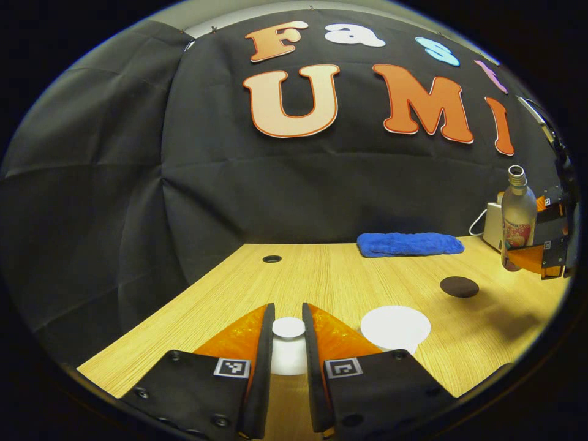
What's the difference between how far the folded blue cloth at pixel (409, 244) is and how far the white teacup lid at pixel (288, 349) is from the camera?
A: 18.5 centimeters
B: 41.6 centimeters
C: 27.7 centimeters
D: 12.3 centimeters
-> B
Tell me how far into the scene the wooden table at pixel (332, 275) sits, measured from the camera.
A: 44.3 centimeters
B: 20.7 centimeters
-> A
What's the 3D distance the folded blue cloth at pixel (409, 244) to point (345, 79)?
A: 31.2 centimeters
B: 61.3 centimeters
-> B
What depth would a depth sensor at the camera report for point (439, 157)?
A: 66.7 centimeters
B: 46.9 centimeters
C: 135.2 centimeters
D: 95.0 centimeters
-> B
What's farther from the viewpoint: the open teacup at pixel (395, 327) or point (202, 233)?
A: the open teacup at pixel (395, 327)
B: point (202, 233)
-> B
